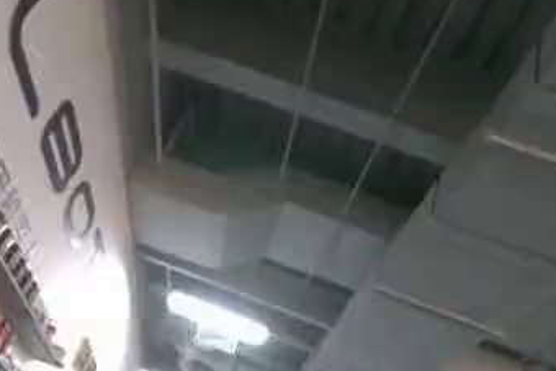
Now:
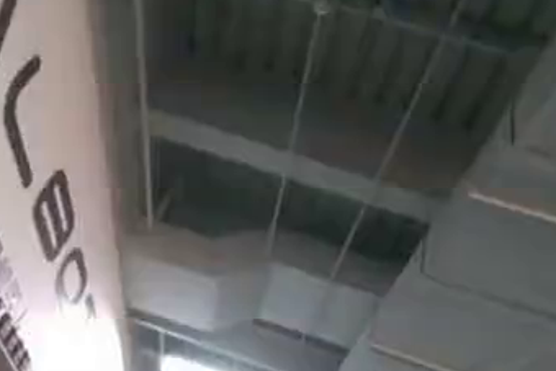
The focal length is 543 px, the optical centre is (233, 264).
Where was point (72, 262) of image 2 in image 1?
[80, 195]
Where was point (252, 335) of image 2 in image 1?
[259, 274]
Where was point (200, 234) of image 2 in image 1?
[209, 171]
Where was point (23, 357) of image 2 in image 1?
[32, 288]
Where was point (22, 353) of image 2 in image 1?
[30, 284]
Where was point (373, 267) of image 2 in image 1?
[383, 210]
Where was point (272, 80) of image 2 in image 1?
[288, 10]
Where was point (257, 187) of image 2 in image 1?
[268, 123]
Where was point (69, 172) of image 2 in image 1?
[77, 102]
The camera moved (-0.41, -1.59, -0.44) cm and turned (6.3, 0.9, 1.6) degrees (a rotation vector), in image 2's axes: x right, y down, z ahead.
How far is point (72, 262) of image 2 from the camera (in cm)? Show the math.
In image 1: (80, 195)
Lens distortion: small
Without the rotation = (80, 195) rotated by (-6.3, -0.9, -1.6) degrees = (71, 259)
Parallax in y = 259 − 262 = -3 px, too small to triangulate
Depth by eye ≈ 408.7 cm
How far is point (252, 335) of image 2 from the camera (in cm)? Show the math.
In image 1: (259, 274)
Lens distortion: small
Without the rotation = (259, 274) rotated by (-6.3, -0.9, -1.6) degrees = (252, 333)
Parallax in y = 333 − 335 = -2 px, too small to triangulate
Depth by eye ≈ 611.9 cm
